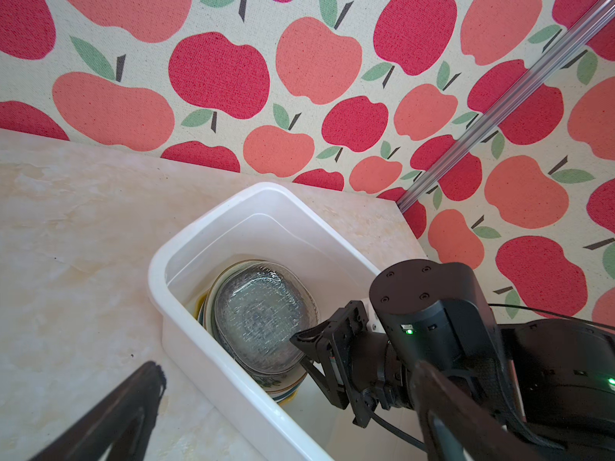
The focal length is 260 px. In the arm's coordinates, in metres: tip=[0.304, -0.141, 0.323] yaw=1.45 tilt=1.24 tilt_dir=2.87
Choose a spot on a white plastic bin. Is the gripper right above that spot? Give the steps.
White plastic bin: pixel (261, 224)
Going straight down, the gripper lands at: (176, 448)
Offset right in the image: about 0.049 m
Offset up in the image: about 0.250 m
Image right, in the arm's axes = (cos(yaw), sin(yaw)) = (cos(1.45), sin(1.45)) = (0.121, 0.993)
Image up, in the arm's axes = (-sin(yaw), cos(yaw)) = (-0.993, 0.121)
Move = offset right * image right + offset up * image up = 0.049 * (0.121, 0.993) + 0.250 * (-0.993, 0.121) = (-0.242, 0.079) m
New position = tip + move = (0.304, -0.141) + (-0.242, 0.079) = (0.062, -0.062) m
Length of the move = sqrt((-0.242)^2 + 0.079^2) = 0.255 m
Lined up (within 0.02 m)? 0.255 >= 0.02, so no
